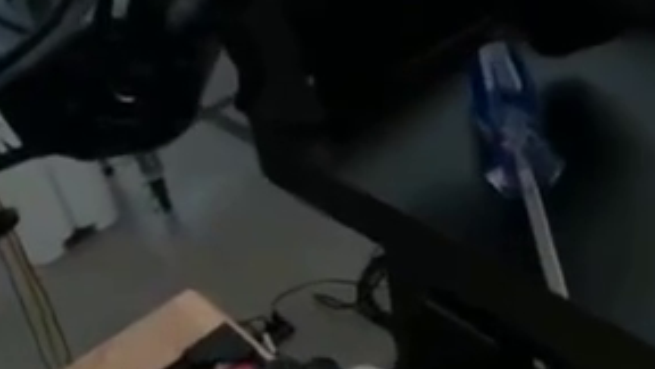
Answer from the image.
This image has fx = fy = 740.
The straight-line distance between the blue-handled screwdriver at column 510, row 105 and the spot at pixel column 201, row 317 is sixty centimetres.
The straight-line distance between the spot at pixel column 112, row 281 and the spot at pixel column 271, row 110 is two hundred seven centimetres.
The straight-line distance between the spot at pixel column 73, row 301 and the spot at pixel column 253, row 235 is sixty centimetres.
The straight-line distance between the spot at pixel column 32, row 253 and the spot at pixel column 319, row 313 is one hundred four centimetres.
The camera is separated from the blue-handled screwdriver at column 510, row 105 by thirty-one centimetres.
